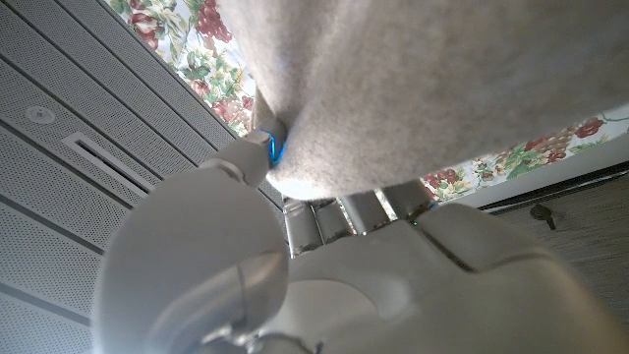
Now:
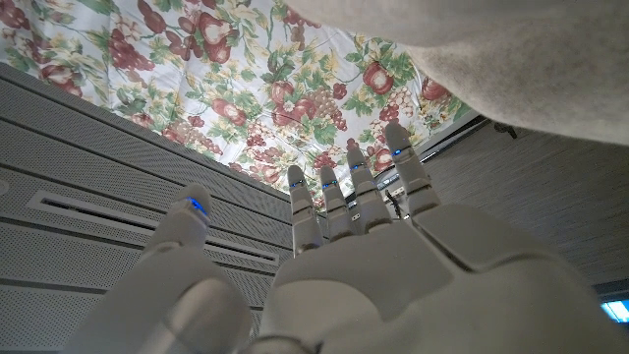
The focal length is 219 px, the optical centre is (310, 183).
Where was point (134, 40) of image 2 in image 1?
[222, 10]
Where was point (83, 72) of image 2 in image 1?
[166, 27]
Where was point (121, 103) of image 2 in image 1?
[187, 66]
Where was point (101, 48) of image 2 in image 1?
[191, 10]
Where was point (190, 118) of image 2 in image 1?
[244, 98]
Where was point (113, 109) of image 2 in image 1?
[178, 69]
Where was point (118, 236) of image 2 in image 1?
[130, 199]
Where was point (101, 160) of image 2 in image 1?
[141, 126]
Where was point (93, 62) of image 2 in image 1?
[179, 21]
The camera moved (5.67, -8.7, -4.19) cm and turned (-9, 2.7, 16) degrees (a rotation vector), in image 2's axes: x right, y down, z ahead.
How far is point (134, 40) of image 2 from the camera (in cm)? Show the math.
Match in image 1: (222, 10)
Lens distortion: small, but non-square pixels can throw off triangulation
Depth: about 49.6 cm
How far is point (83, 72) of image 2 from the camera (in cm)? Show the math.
Match in image 1: (166, 27)
Lens distortion: small, but non-square pixels can throw off triangulation
Depth: about 54.3 cm
